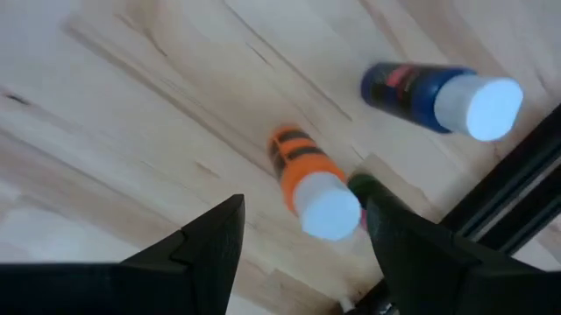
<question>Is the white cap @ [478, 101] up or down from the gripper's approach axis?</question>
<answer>It's up.</answer>
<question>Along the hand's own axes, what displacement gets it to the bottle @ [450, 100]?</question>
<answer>Move 6.5 cm right, 3.6 cm up and 3.3 cm forward.</answer>
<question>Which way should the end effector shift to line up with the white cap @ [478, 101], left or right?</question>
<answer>Should be right.</answer>
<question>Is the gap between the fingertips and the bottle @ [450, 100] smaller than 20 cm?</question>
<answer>yes</answer>
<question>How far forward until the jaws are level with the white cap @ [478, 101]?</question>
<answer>The white cap @ [478, 101]: 2.2 cm.</answer>
